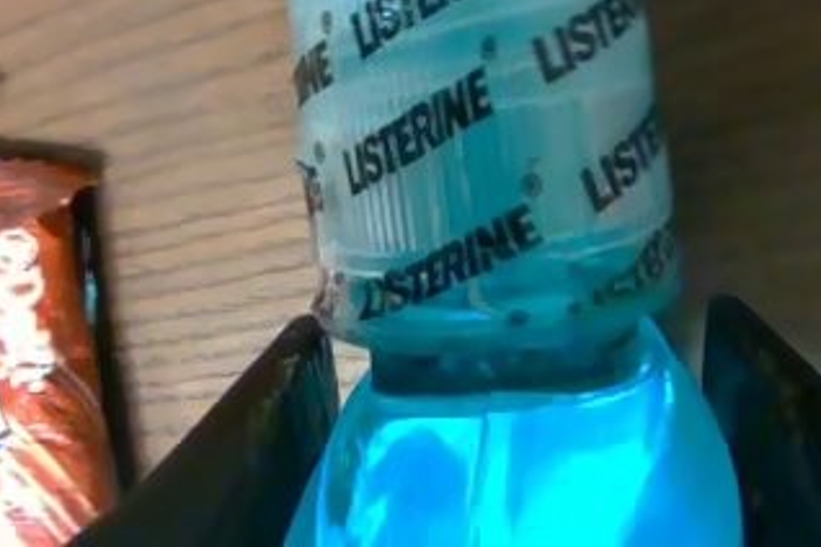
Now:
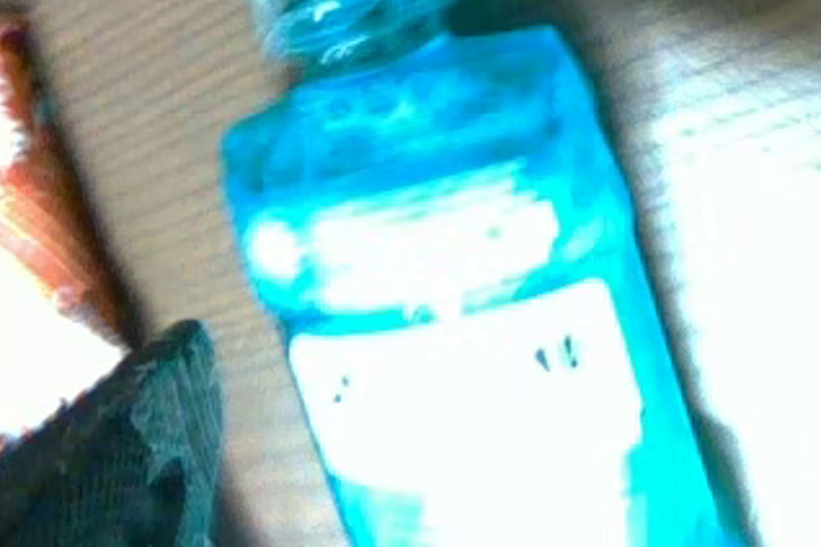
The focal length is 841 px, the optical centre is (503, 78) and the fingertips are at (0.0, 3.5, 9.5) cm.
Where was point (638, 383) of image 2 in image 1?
out of view
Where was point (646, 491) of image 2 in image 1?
out of view
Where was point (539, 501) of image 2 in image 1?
out of view
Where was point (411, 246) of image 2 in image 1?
out of view
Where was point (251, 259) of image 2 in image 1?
out of view
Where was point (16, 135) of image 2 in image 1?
[40, 353]
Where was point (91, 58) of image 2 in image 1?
[169, 249]
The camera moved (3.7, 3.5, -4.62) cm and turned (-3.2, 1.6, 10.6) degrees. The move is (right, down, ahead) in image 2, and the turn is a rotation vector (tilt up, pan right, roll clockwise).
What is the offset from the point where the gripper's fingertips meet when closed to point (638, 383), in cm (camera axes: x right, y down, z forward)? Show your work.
Same point in image 1: out of view, so can't triangulate
Depth ≈ 12.9 cm
Right of the camera = (x − centre x) × depth / focal length = (638 − 503) × 12.9 / 841 = 2.1 cm
Down from the camera = (y − centre y) × depth / focal length = (383 − 78) × 12.9 / 841 = 4.7 cm
From the fingertips = (right, down, depth) − fingertips = (2.1, 4.7, 12.9) − (0.0, 3.5, 9.5) = (2.1, 1.2, 3.4) cm
Between the fingers? no
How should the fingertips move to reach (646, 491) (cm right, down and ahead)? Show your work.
Same point in image 1: out of view, so can't triangulate
Depth ≈ 13.2 cm
Right of the camera = (x − centre x) × depth / focal length = (646 − 503) × 13.2 / 841 = 2.2 cm
Down from the camera = (y − centre y) × depth / focal length = (491 − 78) × 13.2 / 841 = 6.5 cm
From the fingertips = (right, down, depth) − fingertips = (2.2, 6.5, 13.2) − (0.0, 3.5, 9.5) = (2.2, 3.0, 3.7) cm
Between the fingers? no
